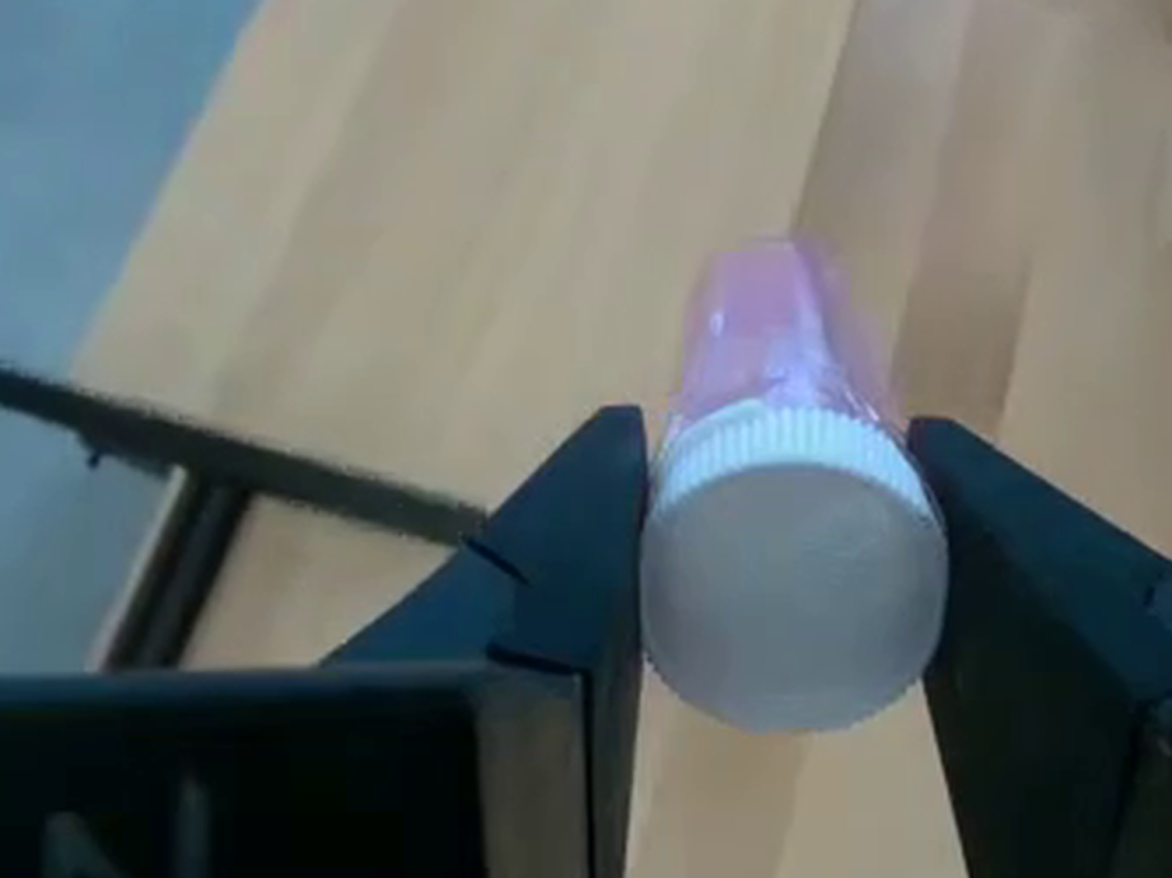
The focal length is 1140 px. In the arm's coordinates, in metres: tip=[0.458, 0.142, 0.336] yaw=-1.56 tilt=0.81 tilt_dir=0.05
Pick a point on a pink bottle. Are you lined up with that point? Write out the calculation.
Pink bottle: at (771, 459)
Spot straight below the gripper: (796, 473)
Error right in the picture: about -0.002 m
Error up in the picture: about -0.006 m
Picture right, in the arm's axes = (cos(yaw), sin(yaw)) = (cos(-1.56), sin(-1.56)) = (0.011, -1.000)
Picture up, in the arm's axes = (-sin(yaw), cos(yaw)) = (1.000, 0.011)
Move = error right * picture right + error up * picture up = -0.002 * (0.011, -1.000) + (-0.006) * (1.000, 0.011) = (-0.006, 0.002) m
New position = tip + move = (0.458, 0.142) + (-0.006, 0.002) = (0.452, 0.144) m
Distance to move = sqrt((-0.006)^2 + 0.002^2) = 0.006 m
Lined up (within 0.02 m)? 0.006 < 0.02, so yes
